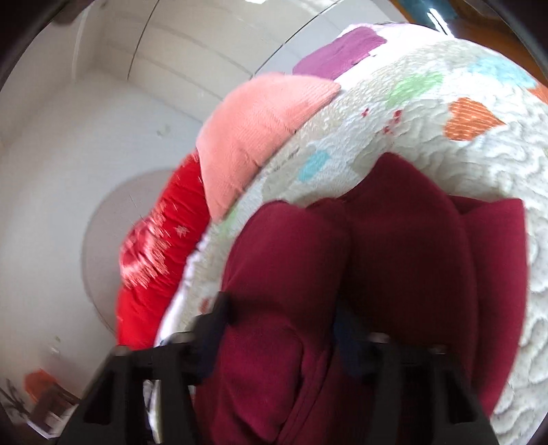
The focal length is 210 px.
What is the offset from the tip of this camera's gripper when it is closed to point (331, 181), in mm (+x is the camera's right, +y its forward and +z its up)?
(65, 104, 108)

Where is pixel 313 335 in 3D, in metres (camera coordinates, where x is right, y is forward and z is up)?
(0.018, 0.092, -0.043)

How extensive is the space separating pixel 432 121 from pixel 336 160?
0.13 metres

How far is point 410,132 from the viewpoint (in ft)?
0.49

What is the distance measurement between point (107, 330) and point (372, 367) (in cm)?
167.6

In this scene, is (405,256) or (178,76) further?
(178,76)

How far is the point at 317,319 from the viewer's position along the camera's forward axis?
9.4 centimetres

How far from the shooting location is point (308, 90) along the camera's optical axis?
330mm

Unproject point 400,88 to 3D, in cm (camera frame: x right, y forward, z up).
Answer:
(16.7, 18.7, 20.5)

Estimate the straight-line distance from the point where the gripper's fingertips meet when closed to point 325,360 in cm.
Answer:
5.0

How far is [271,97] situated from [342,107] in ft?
0.49

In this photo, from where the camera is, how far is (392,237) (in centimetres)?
10.6

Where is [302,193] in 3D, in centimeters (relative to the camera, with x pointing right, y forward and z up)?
(3.7, 27.8, 6.7)

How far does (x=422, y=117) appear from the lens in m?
0.14

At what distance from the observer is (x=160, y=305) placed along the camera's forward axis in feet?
1.82

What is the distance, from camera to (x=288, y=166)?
1.167ft

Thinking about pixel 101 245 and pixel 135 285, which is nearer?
pixel 135 285

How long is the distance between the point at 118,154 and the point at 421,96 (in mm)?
2080

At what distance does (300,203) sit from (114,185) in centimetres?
177.1

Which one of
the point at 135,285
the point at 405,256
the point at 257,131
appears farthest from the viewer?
the point at 135,285

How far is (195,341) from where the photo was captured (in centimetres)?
7.0

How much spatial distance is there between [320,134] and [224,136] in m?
0.22

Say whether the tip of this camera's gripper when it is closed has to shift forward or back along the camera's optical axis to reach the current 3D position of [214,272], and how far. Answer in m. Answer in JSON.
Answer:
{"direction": "forward", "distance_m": 0.296}

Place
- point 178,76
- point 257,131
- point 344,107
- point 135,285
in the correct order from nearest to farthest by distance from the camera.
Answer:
point 344,107 → point 257,131 → point 135,285 → point 178,76

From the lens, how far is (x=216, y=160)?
443 mm

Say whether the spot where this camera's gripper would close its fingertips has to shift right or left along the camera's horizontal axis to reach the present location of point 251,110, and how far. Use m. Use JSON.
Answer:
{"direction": "left", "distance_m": 0.050}

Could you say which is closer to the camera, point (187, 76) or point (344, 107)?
point (344, 107)
